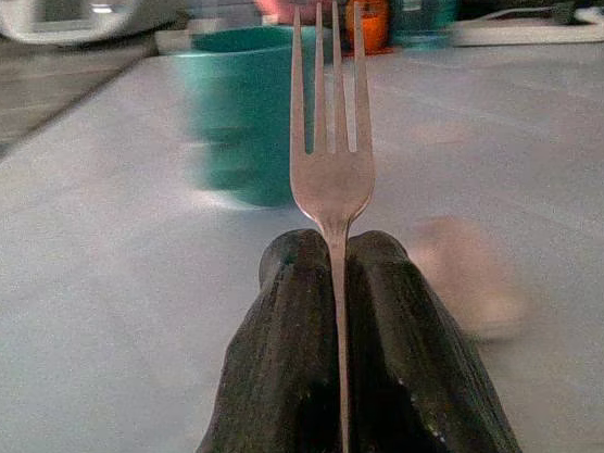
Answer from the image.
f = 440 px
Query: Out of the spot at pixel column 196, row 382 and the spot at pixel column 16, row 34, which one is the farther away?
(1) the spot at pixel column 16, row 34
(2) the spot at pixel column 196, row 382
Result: 1
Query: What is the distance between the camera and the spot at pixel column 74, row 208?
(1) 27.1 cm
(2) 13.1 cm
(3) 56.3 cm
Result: 1
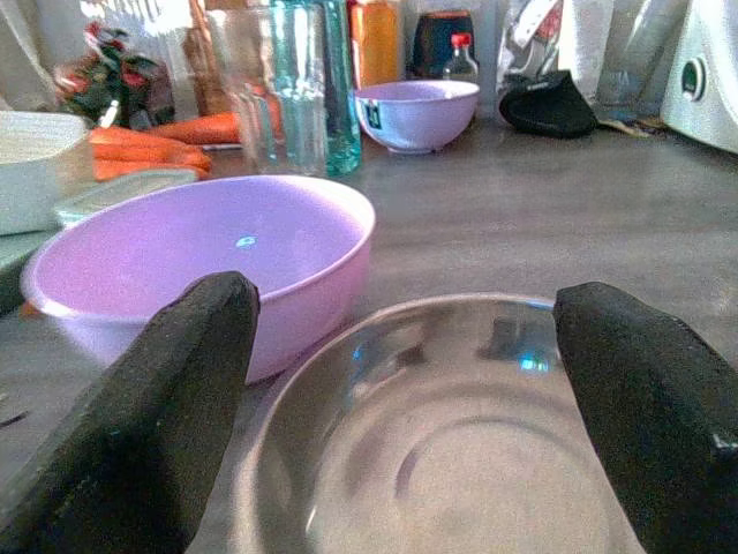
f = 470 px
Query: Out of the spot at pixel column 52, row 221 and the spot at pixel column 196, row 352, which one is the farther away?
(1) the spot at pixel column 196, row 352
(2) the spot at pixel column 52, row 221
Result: 2
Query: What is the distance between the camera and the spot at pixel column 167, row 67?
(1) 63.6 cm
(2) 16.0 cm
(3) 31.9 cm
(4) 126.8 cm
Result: 1
